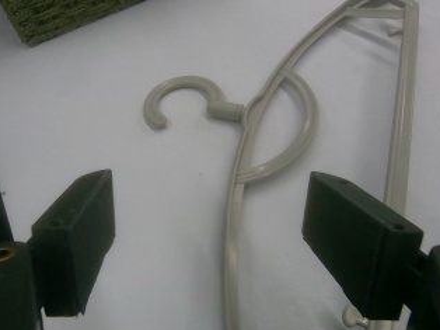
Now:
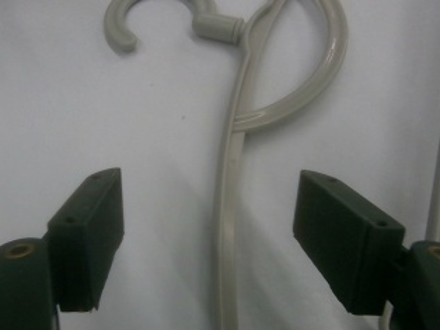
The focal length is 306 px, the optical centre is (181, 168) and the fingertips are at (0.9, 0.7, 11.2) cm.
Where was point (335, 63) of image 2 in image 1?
[311, 129]
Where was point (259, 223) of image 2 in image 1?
[257, 249]
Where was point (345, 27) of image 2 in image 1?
[316, 105]
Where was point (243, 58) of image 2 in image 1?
[243, 131]
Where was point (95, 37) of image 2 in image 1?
[137, 118]
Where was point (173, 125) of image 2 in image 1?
[192, 180]
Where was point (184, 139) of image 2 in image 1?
[200, 190]
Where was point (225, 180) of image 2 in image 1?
[230, 217]
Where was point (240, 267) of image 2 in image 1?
[242, 281]
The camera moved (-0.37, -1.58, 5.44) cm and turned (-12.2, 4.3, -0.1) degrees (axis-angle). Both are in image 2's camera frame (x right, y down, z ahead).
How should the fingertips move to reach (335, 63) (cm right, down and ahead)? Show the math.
In image 1: (311, 129)
Lens distortion: small
With the camera's turn undone = (311, 129) rotated by (12.2, -4.3, 0.1) degrees = (291, 62)
Disparity in x = 291 - 335 = -44 px
Pixels from centre = 291 - 181 = 110 px
Depth = (focal length × move right - pixels from centre × move ahead) / disparity = (306 × (-0.37) - 110 × 5.44) / (-44) = (-113.22 - 598.4) / (-44) = -711.62 / (-44) = 16.2 cm
Right of the camera = (x - centre x) × depth / focal length = (335 - 181) × 16.2 / 306 = 8.2 cm
Down from the camera = (y - centre y) × depth / focal length = (63 - 168) × 16.2 / 306 = -5.6 cm
Offset = (right, down, depth) - fingertips = (8.2, -5.6, 16.2) - (0.9, 0.7, 11.2) = (7.3, -6.3, 5.0) cm
Would the fingertips close on that exact spot? no
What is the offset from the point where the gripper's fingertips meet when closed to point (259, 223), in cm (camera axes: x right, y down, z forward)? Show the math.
In image 1: (257, 249)
Lens distortion: small
With the camera's turn undone = (257, 249) rotated by (12.2, -4.3, 0.1) degrees = (231, 181)
Disparity in y = 181 - 223 = -42 px
Pixels from centre = 181 - 168 = 13 px
Depth = (focal length × move down - pixels from centre × move ahead) / disparity = (306 × (-1.58) - 13 × 5.44) / (-42) = (-483.48 - 70.72) / (-42) = -554.2 / (-42) = 13.2 cm
Right of the camera = (x - centre x) × depth / focal length = (259 - 181) × 13.2 / 306 = 3.4 cm
Down from the camera = (y - centre y) × depth / focal length = (223 - 168) × 13.2 / 306 = 2.4 cm
Offset = (right, down, depth) - fingertips = (3.4, 2.4, 13.2) - (0.9, 0.7, 11.2) = (2.5, 1.7, 2.0) cm
Would the fingertips close on that exact spot? no
